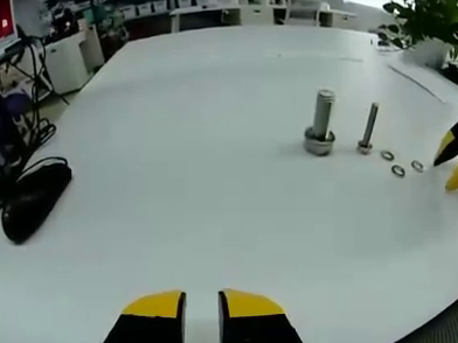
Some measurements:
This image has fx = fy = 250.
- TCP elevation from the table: 1.8 inches.
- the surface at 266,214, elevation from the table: 0.0 inches.
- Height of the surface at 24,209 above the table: 0.9 inches.
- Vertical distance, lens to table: 6.6 inches.
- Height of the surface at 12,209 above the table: 1.1 inches.
